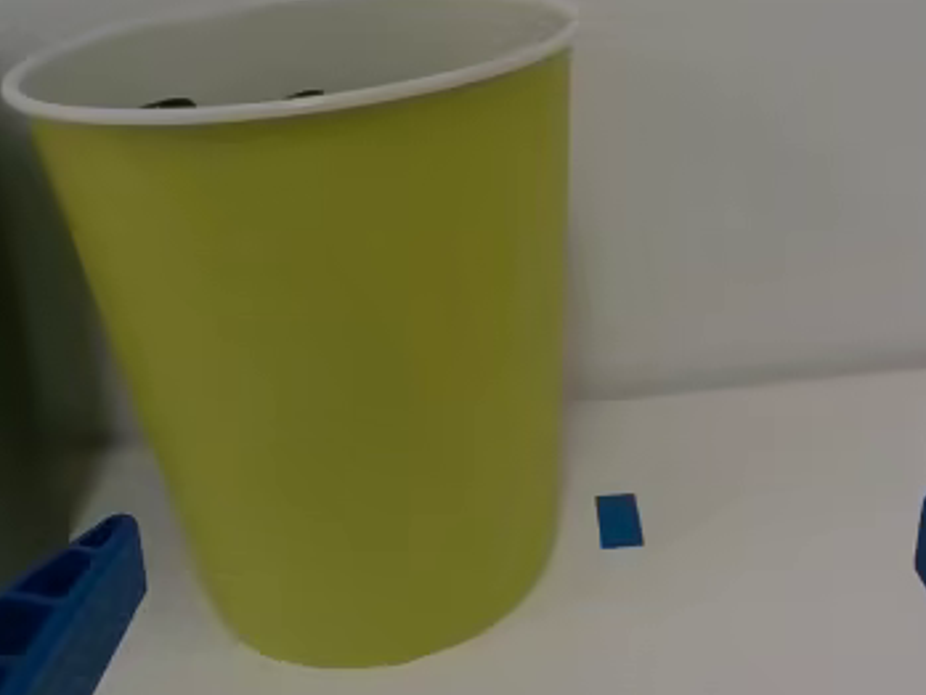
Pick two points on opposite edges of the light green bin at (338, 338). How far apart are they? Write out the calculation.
True size ≈ 28.3 cm
Opposite edges: (282, 4), (365, 667)
Apparent size = √((365 - 282)² + (667 - 4)²) = 668 px
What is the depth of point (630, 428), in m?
0.539
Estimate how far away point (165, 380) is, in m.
0.354
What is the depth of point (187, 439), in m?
0.365
